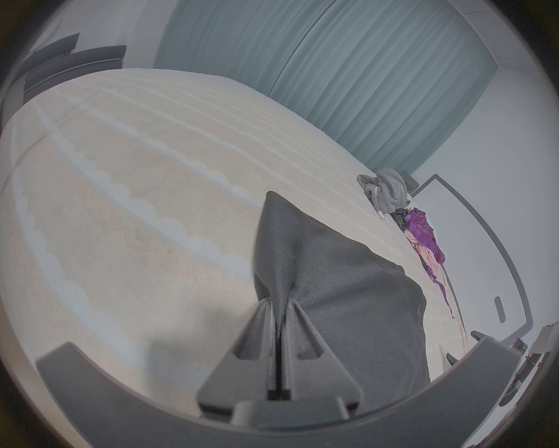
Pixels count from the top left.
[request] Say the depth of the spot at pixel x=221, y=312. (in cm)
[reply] About 8.3 cm.
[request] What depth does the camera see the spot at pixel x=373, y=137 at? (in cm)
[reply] About 121.1 cm.
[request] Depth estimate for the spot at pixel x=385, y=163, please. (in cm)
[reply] About 134.8 cm.
